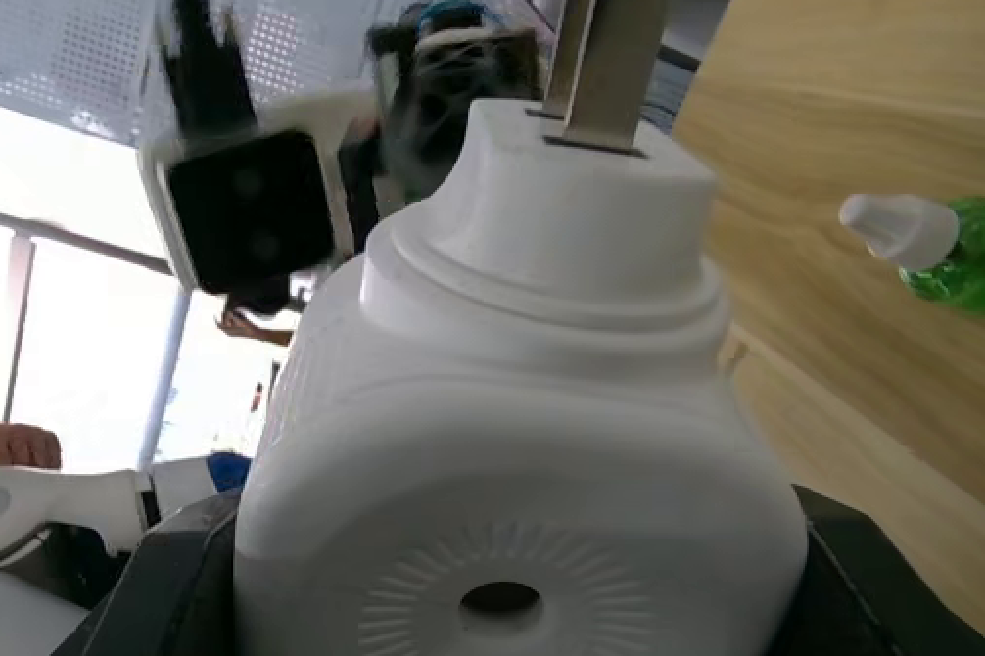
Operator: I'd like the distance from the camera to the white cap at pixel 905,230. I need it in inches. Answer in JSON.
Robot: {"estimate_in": 12.2}
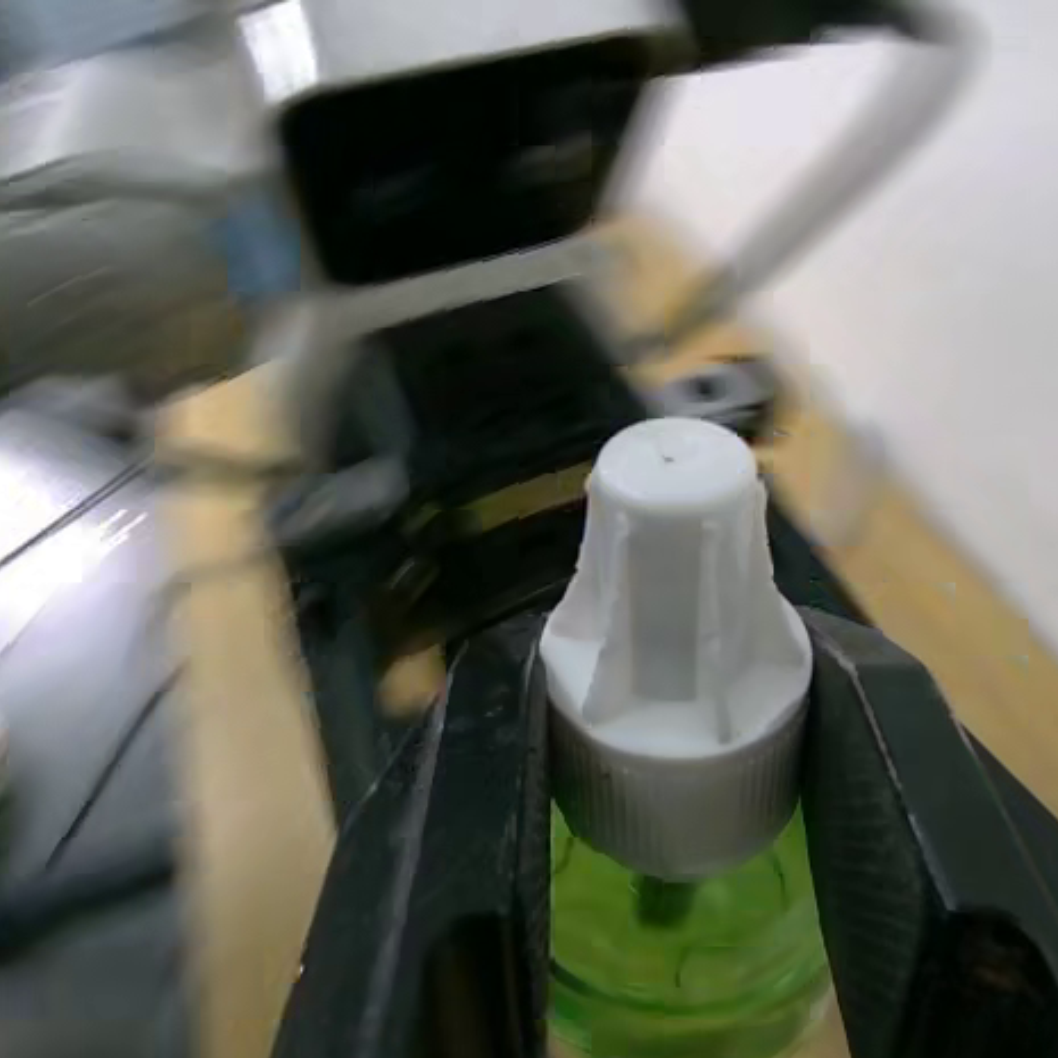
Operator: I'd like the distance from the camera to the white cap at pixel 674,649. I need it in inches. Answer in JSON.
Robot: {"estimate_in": 3.1}
